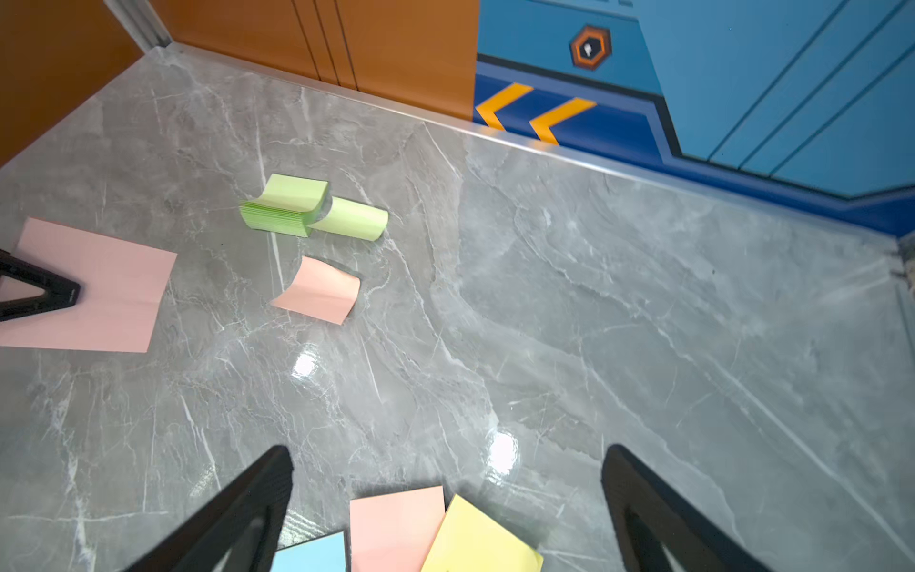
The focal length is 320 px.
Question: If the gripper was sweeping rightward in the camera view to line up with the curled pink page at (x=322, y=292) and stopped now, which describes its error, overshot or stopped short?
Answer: overshot

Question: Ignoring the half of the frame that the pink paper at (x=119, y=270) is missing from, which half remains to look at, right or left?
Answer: left

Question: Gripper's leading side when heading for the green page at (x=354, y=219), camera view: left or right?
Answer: left

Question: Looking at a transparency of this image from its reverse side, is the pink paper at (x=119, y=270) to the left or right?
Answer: right

